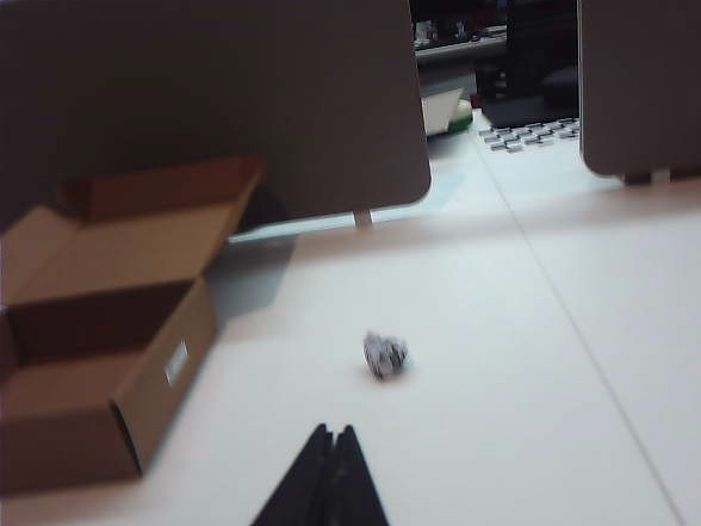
would 100 mm of forward travel leave the gripper short of the paper ball at (384, 356)
A) Yes
B) No
A) Yes

